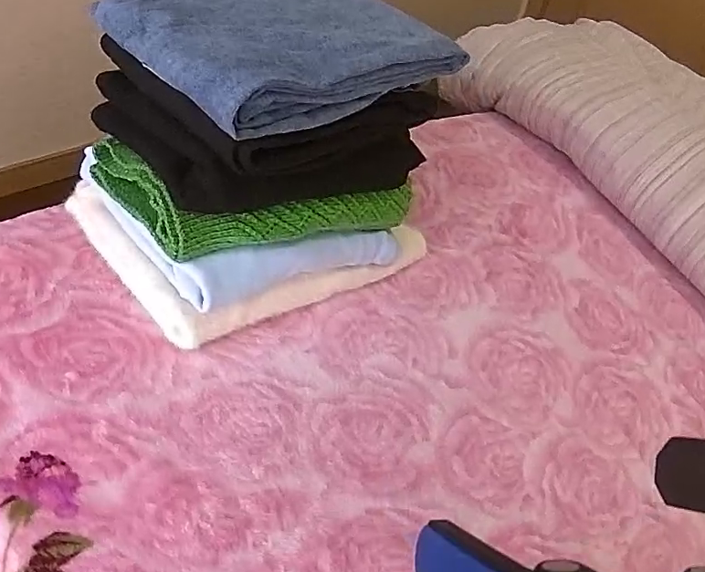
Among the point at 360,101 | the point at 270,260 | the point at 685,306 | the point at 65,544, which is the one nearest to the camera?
the point at 65,544

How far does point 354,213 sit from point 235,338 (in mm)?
160

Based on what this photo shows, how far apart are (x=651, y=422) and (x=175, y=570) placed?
0.511 m

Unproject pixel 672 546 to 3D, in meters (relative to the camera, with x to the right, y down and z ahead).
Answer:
(0.318, 0.231, 0.568)

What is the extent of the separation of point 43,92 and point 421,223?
102.9cm

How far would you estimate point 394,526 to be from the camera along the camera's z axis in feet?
1.661

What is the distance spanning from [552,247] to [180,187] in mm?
504

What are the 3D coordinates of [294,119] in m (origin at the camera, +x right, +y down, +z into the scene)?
(-0.039, -0.124, 0.497)

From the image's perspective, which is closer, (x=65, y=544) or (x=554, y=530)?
(x=65, y=544)

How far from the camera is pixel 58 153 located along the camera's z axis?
1.513 metres

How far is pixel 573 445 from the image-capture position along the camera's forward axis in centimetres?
62.4

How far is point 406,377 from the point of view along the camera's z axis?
627 mm

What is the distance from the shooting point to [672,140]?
928mm

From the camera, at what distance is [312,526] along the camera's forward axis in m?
0.487

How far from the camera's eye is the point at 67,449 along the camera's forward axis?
486mm

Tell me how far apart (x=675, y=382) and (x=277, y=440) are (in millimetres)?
485

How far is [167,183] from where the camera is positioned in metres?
0.536

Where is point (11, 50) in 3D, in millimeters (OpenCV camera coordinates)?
(-694, -526, 1269)

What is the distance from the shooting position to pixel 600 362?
72.0 centimetres

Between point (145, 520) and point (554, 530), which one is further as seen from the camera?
point (554, 530)

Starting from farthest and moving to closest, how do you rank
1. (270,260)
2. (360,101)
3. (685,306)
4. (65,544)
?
(685,306) > (270,260) > (360,101) > (65,544)

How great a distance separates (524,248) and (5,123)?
116.4 cm
